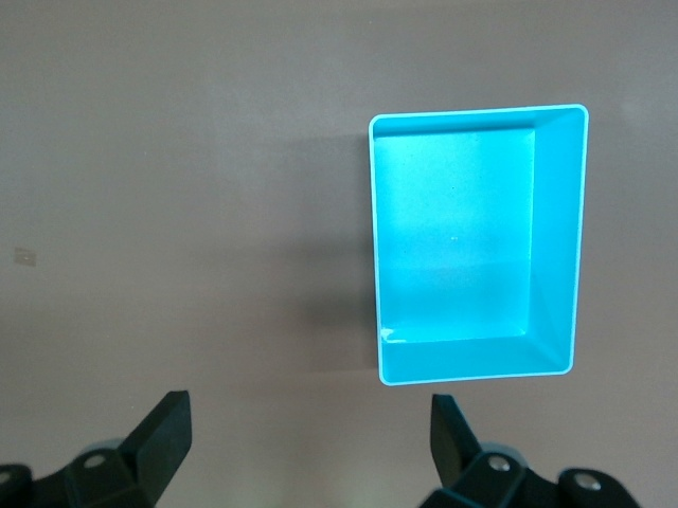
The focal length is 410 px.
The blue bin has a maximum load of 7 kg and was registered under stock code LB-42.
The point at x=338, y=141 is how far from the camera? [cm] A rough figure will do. 54
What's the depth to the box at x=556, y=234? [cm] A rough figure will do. 51
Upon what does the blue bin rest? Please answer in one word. Surface
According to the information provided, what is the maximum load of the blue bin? The maximum load of the blue bin is 7 kg.
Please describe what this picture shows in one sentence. An empty, light blue rectangular bin rests on a plain grey surface, with two black gripper fingers visible at the bottom edge.
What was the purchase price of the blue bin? The photo cannot show that.
